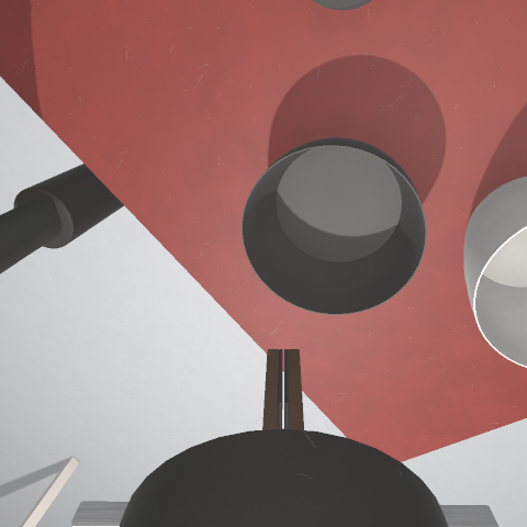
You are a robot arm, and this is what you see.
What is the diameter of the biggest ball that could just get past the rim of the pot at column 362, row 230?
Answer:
about 18.1 cm
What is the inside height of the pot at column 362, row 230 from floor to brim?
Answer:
about 9.2 cm
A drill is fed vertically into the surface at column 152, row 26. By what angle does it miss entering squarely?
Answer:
about 0°
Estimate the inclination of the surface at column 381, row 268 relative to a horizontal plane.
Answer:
about 76°
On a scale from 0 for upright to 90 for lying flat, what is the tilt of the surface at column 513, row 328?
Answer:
about 6°
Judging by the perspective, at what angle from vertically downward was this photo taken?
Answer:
about 31°
